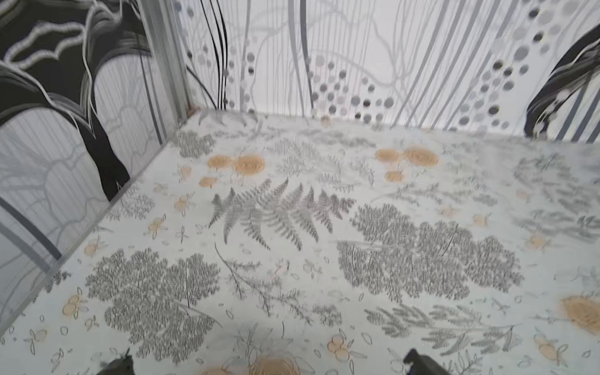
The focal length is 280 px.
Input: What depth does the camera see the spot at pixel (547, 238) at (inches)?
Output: 11.5 in
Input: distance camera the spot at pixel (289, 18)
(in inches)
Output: 16.1 in
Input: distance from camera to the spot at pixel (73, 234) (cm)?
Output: 30.4 cm
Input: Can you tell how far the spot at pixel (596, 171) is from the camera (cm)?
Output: 37.4 cm
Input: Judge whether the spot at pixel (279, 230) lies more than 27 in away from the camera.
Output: no
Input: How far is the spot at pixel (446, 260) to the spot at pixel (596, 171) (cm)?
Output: 24.8 cm
